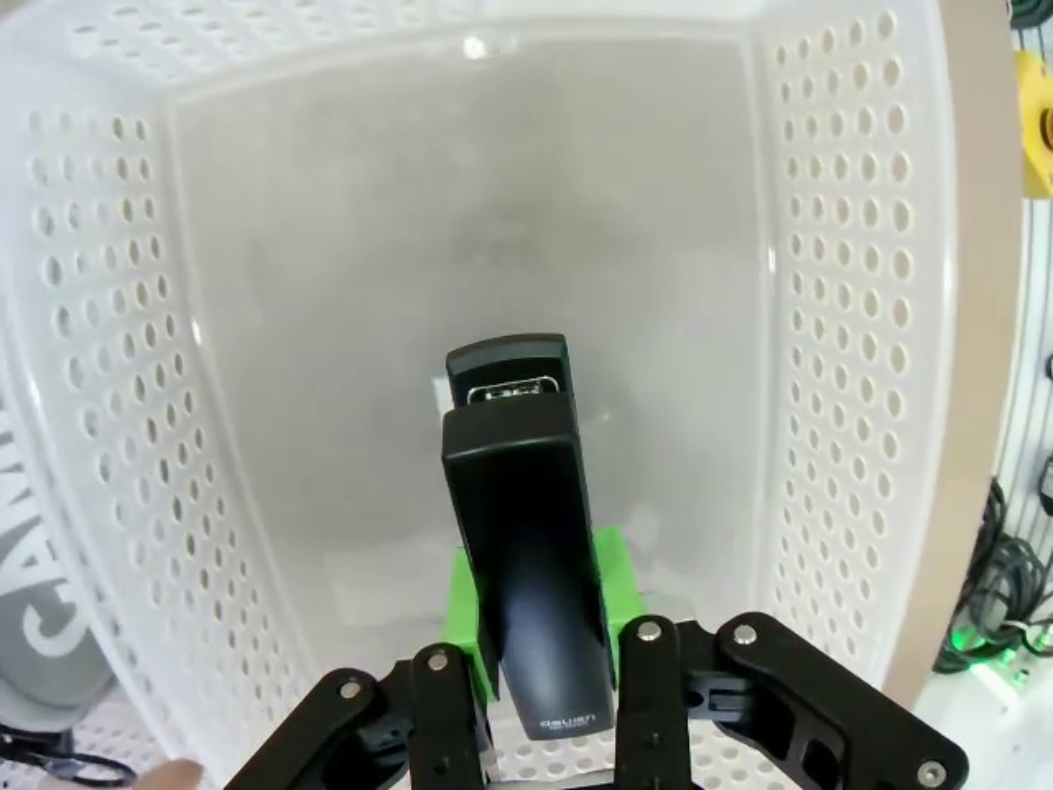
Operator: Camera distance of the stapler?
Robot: Approximately 117 millimetres.
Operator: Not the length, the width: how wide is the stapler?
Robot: Roughly 26 millimetres.
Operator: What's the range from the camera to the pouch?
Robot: That's 150 millimetres.
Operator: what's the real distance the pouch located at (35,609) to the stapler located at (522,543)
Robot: Just about 181 millimetres.
